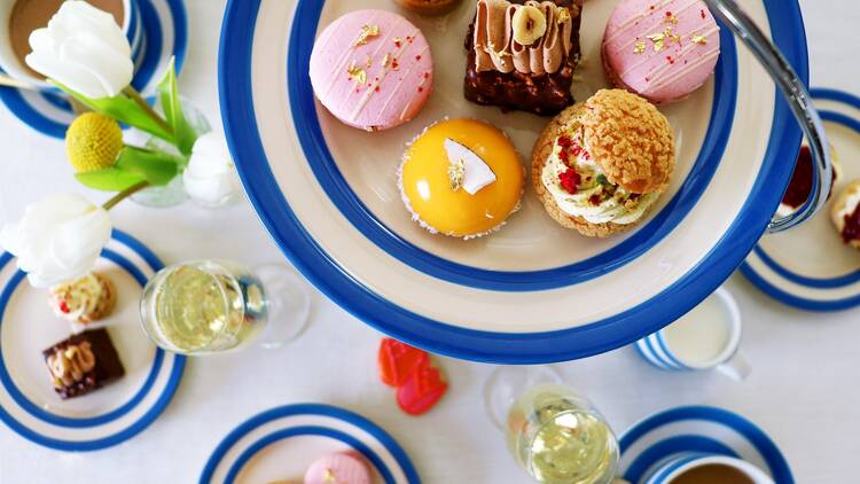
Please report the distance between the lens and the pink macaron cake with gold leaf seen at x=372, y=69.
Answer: 458 millimetres.
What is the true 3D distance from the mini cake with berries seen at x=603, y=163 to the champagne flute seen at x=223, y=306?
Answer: 248 millimetres.
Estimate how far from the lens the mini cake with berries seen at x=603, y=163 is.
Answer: 433 millimetres.
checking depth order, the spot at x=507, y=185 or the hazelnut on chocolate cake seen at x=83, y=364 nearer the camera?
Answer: The spot at x=507, y=185.
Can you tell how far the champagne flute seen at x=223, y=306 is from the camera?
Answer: 554 millimetres.
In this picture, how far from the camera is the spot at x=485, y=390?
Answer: 580 millimetres.
